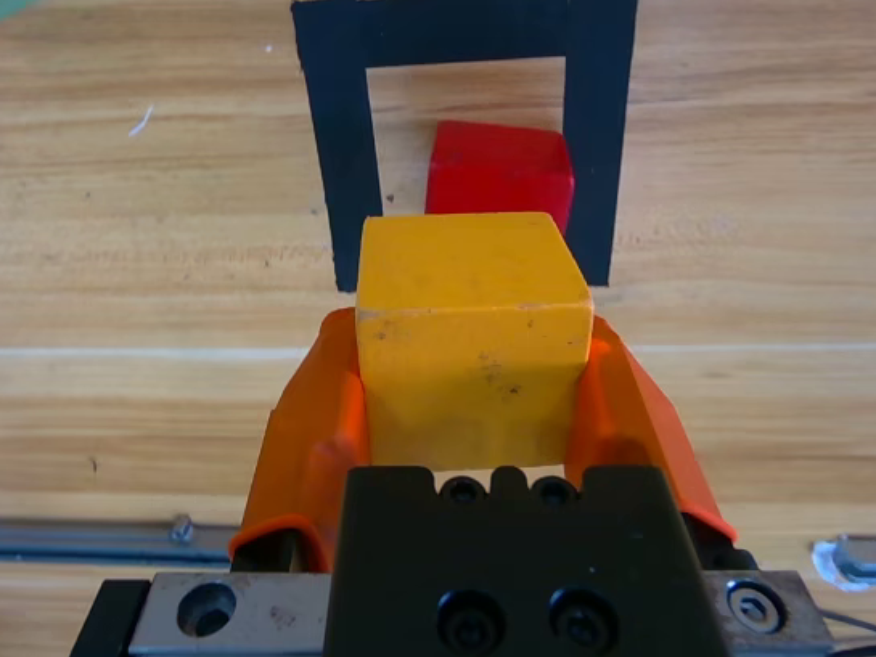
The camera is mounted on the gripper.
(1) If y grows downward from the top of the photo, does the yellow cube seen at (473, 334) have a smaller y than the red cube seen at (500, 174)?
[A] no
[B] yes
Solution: [A] no
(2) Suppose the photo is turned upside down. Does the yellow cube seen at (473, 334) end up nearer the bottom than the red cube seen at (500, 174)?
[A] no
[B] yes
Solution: [A] no
